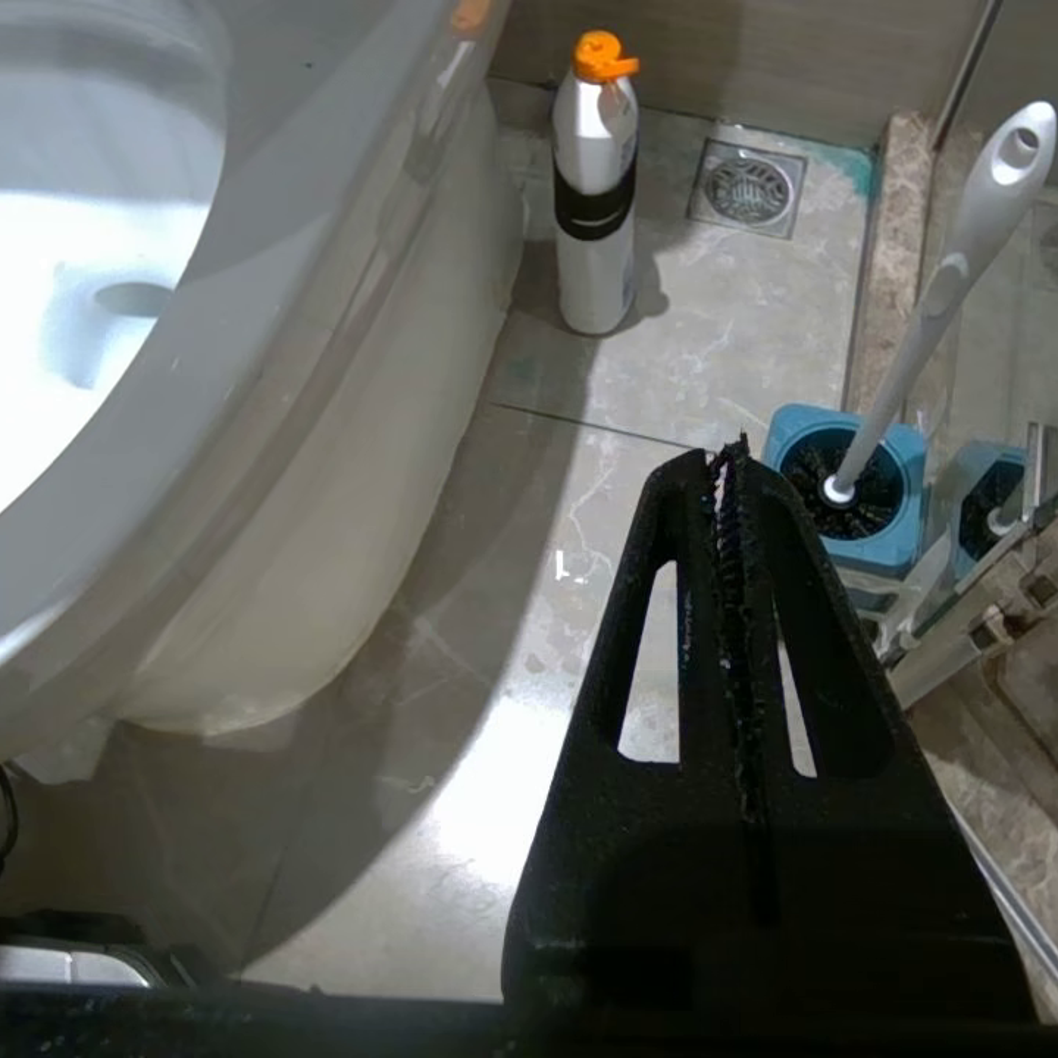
[request] depth check: the floor drain vs the orange cap, which is farther
[reply] the floor drain
[request] Planning a pinch grasp on the floor drain: how wide is it, in m?
[reply] roughly 0.099 m
[request] Please give distance of the toilet brush from the orange cap. Answer in m.
[reply] roughly 0.303 m
[request] If I'm looking through this camera, how far away is the toilet brush, in m?
[reply] roughly 0.411 m
